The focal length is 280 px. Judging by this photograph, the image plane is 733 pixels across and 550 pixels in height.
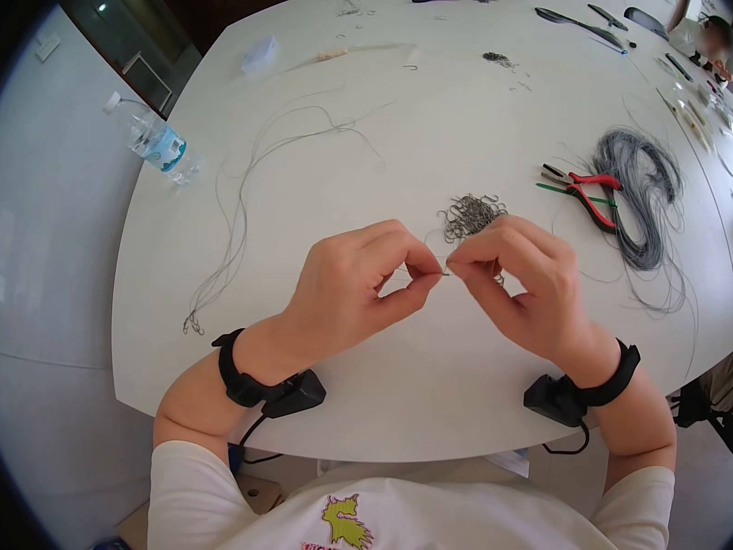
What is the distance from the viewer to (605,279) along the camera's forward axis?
0.232 meters

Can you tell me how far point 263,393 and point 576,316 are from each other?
24.0cm

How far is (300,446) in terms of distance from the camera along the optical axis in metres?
0.276

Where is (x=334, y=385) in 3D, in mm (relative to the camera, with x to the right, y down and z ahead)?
(-33, 109, 263)

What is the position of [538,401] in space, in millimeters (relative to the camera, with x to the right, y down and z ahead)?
(149, 113, 195)

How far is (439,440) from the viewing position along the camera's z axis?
0.873 ft

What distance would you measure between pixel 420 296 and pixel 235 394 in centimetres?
17.3

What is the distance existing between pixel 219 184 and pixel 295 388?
304 mm

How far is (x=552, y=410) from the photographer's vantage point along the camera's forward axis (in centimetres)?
18.6

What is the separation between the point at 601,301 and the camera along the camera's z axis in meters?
0.229

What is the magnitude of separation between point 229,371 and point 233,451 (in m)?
1.035

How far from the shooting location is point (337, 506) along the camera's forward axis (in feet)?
0.605

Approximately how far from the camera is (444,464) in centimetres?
27.1

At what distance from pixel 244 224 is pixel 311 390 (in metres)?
0.220

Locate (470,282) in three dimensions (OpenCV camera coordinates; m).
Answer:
(0.066, 0.005, 0.170)

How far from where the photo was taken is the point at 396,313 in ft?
0.633

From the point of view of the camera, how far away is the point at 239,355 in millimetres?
205

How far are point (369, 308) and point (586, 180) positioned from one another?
29.6cm
